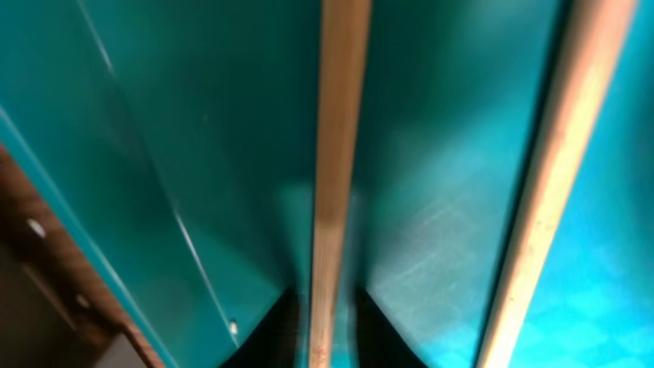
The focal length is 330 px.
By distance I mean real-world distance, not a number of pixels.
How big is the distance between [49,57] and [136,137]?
0.021 meters

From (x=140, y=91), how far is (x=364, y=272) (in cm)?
6.7

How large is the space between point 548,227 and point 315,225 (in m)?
0.052

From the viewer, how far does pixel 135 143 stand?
0.075 m

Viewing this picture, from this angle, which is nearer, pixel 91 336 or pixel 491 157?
pixel 491 157

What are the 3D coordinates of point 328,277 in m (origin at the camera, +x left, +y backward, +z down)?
(0.000, -0.087, 0.024)

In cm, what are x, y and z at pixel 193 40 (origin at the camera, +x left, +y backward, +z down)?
(2.5, -6.0, -2.6)

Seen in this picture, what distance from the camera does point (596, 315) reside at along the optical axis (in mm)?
88

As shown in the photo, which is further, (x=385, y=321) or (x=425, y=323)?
(x=425, y=323)

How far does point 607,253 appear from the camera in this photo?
0.076m

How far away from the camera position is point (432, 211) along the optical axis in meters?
0.075

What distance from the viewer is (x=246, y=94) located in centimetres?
6.5

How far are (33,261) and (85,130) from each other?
0.066 meters

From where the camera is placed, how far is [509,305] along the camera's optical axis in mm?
87

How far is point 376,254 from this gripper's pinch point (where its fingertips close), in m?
0.024

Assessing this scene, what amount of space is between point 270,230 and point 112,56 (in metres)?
0.050

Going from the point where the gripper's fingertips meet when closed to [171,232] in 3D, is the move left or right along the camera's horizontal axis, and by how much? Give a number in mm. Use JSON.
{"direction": "left", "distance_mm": 41}

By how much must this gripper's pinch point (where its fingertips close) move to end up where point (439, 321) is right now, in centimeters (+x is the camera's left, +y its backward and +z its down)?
(-3.4, -0.1, 0.6)

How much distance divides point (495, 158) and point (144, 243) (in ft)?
0.278

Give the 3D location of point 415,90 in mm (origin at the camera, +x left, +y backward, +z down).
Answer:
(-16, -60, -17)

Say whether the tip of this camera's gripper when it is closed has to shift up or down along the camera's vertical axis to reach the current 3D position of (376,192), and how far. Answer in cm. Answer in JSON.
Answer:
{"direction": "up", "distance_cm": 3.2}

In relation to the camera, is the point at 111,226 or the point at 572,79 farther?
the point at 111,226

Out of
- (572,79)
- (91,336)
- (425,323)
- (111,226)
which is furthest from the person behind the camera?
(91,336)

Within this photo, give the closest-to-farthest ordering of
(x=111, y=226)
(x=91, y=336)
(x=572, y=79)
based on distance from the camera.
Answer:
(x=572, y=79) → (x=111, y=226) → (x=91, y=336)

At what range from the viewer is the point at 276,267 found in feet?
0.301

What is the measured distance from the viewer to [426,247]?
81 mm

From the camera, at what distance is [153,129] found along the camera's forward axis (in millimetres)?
73
